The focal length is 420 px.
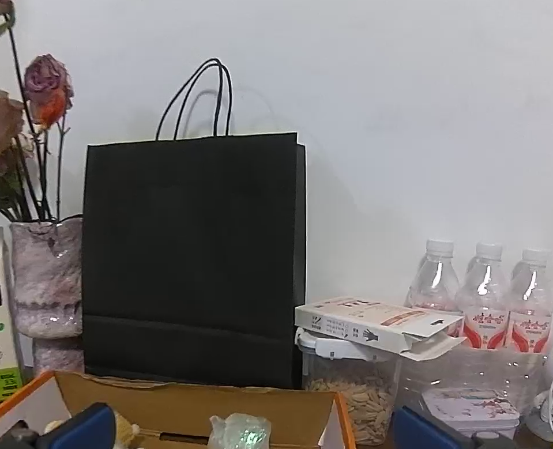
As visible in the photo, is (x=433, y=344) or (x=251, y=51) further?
(x=251, y=51)

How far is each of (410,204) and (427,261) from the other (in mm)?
72

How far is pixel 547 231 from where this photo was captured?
0.470 m

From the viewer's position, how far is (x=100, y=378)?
425 millimetres

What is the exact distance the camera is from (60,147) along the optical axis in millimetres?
577

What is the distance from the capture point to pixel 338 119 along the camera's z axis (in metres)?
0.517

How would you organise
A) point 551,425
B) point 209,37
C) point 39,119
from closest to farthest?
1. point 39,119
2. point 551,425
3. point 209,37

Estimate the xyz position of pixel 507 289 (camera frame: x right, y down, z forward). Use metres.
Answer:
(0.284, 0.067, 0.468)

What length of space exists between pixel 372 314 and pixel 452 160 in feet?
0.718

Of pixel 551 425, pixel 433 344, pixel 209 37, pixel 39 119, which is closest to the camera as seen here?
pixel 39 119

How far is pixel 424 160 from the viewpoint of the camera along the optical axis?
1.639 ft

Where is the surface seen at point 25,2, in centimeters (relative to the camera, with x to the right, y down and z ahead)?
(-42.7, -42.3, 59.4)

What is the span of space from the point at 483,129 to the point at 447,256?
0.550 feet

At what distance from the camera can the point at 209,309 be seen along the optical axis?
43.8 cm

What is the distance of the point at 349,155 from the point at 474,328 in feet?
0.826

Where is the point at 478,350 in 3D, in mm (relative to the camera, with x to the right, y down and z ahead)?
(238, 137, 445)

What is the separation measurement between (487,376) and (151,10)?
0.661 meters

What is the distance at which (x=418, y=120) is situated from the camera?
0.498 meters

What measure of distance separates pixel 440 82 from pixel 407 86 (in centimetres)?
4.3

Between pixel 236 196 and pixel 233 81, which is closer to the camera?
pixel 236 196

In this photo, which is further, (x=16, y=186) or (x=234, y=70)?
(x=234, y=70)

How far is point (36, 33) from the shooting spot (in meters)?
0.593

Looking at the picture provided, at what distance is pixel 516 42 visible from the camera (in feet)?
1.525
